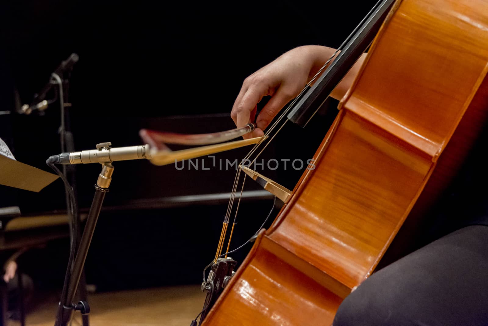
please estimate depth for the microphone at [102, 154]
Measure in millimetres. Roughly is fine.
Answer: I'd estimate 874 millimetres.
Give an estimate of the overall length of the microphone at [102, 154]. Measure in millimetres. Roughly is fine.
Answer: 145 millimetres.
